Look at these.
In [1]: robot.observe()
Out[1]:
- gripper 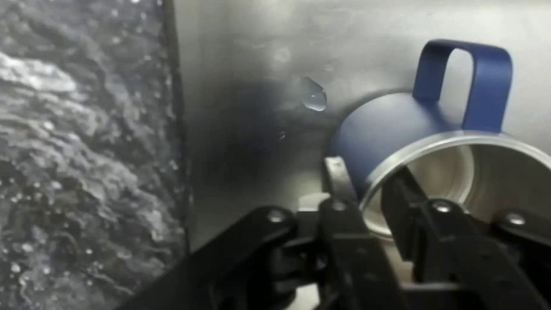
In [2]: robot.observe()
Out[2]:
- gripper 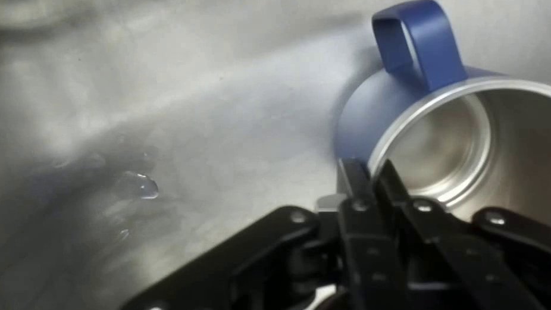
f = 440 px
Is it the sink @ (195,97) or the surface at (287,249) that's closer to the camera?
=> I'd say the surface at (287,249).
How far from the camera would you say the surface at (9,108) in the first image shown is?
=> Its depth is about 107 mm.
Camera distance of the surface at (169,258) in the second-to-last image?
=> The camera is 118 mm from the surface at (169,258) in the second-to-last image.
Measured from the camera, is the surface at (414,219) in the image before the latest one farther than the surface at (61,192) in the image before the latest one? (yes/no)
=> yes
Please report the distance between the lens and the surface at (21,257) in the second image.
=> It's 201 mm away.
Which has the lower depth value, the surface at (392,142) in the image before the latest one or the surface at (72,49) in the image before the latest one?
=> That would be the surface at (72,49) in the image before the latest one.
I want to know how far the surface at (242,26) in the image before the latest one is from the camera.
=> About 223 mm from the camera.
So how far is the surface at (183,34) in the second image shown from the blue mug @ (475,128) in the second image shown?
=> My estimate is 151 mm.
